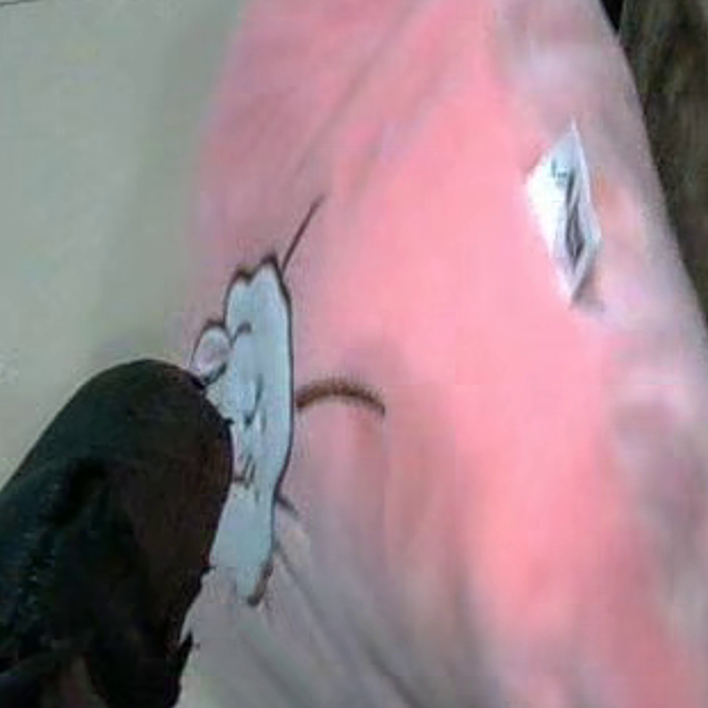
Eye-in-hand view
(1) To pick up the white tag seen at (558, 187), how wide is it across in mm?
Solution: 10 millimeters.
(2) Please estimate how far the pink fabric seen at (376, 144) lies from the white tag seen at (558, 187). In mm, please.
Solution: 46 millimeters.
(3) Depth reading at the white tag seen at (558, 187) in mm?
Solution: 160 millimeters.
